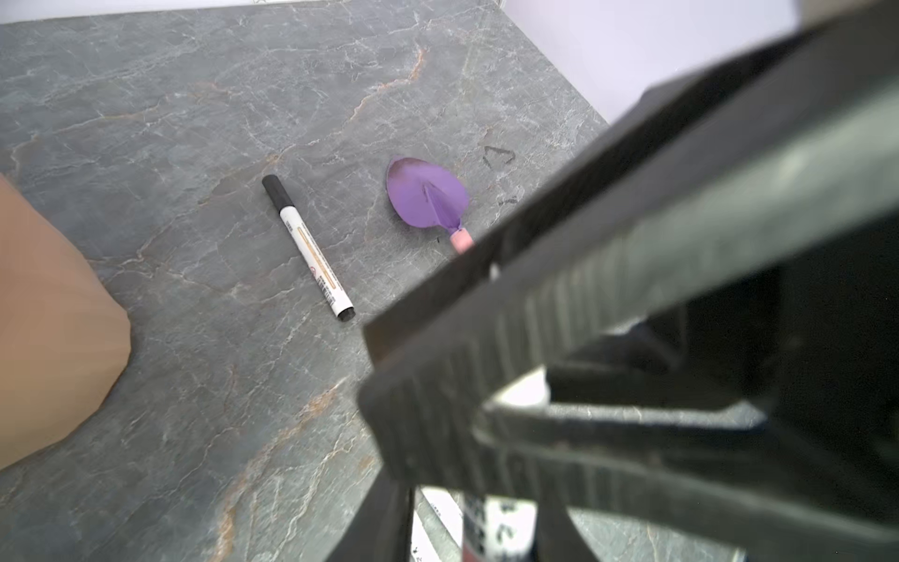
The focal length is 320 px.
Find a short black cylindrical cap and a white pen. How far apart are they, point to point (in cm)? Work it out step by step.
Short black cylindrical cap: at (273, 186), depth ≈ 26.8 cm
White pen: at (323, 276), depth ≈ 24.7 cm
Offset in the image plane ≈ 8.8 cm
Depth offset = 26.8 - 24.7 = 2.1 cm
Straight-line distance = √(offset in the image plane² + depth offset²) = √(8.8² + 2.1²) = 9.0 cm
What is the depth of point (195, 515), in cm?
18.1
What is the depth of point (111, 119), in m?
0.262
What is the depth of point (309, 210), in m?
0.281
